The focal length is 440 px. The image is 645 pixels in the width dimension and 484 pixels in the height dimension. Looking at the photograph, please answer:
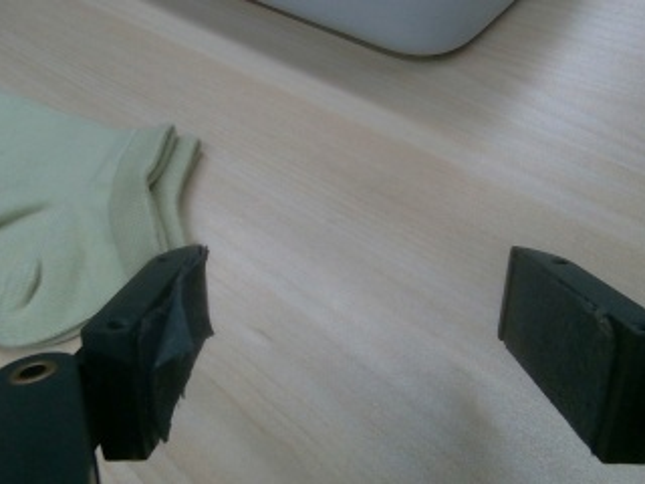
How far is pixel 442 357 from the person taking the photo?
0.439 ft

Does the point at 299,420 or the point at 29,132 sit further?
the point at 29,132

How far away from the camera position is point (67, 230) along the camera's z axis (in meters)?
0.174

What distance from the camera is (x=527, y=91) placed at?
193 millimetres

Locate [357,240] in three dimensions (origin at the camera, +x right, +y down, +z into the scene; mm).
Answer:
(13, 0, 159)

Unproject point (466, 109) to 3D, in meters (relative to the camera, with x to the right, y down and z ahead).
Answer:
(0.062, -0.057, 0.190)

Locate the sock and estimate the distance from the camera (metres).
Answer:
[17,202], 0.183 metres

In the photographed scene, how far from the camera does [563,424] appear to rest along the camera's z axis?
121mm

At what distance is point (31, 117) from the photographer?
21.6 centimetres

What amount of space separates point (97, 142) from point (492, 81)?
0.183 metres

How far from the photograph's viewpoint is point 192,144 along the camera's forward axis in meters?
0.185

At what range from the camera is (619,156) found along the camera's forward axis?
0.555 feet

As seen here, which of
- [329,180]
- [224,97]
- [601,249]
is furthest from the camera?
[224,97]

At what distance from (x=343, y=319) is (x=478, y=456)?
0.178 feet

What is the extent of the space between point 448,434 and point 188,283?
0.280ft

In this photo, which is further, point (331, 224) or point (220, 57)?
point (220, 57)

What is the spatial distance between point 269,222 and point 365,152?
0.051 meters

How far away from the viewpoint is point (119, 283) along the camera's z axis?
0.516 feet
